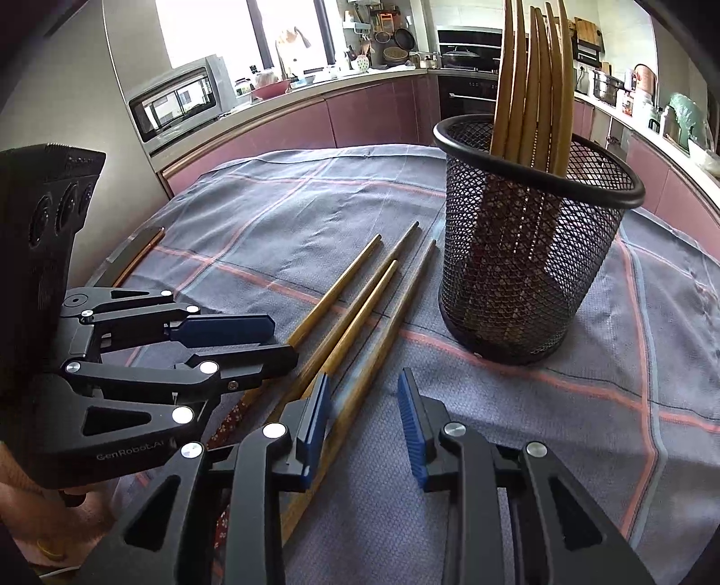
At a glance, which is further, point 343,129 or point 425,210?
point 343,129

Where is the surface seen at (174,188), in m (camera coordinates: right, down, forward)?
(-0.468, -0.309, 0.524)

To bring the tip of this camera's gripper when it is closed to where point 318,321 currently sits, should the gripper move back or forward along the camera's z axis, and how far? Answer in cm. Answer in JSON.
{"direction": "forward", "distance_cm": 3.1}

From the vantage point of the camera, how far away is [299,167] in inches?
12.92

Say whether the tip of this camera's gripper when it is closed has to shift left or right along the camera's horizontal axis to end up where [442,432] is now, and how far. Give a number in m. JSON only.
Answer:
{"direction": "right", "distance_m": 0.024}

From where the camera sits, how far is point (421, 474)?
2.65 inches

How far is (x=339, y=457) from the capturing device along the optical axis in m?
0.110

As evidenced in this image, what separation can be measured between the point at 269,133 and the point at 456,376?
912mm

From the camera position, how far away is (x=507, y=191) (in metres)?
0.069

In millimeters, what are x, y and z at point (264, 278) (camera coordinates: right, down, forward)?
(-70, -24, 192)

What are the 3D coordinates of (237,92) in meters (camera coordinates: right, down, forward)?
(-0.648, -1.148, 0.996)

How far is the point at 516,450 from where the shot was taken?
0.070 meters

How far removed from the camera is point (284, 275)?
0.190 m

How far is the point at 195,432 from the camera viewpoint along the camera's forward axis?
0.073 m

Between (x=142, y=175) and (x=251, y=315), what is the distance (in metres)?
0.536

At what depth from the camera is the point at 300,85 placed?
3.953 ft

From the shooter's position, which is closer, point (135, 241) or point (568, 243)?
point (568, 243)

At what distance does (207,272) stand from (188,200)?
21.3cm

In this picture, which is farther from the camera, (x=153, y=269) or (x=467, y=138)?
(x=153, y=269)

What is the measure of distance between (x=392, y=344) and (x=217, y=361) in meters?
0.086

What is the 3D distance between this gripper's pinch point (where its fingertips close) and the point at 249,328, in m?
0.072

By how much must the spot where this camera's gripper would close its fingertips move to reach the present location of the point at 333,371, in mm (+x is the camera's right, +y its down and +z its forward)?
(-15, -7, 6)

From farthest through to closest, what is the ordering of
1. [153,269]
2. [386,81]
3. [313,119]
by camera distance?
[386,81] → [313,119] → [153,269]

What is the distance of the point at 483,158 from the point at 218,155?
78.5cm

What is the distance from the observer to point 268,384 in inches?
5.34

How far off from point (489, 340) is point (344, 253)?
0.389ft

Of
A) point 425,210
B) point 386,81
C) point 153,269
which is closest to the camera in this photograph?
point 425,210
